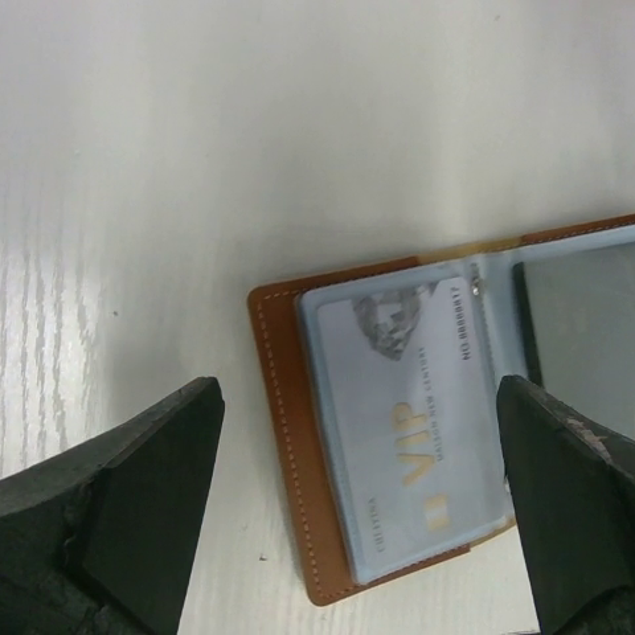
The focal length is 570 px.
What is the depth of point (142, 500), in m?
0.095
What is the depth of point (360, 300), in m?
0.181
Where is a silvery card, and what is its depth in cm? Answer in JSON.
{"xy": [405, 396], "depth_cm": 18.7}
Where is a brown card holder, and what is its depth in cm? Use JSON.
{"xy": [335, 588], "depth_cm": 18.6}
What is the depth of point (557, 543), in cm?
10.4
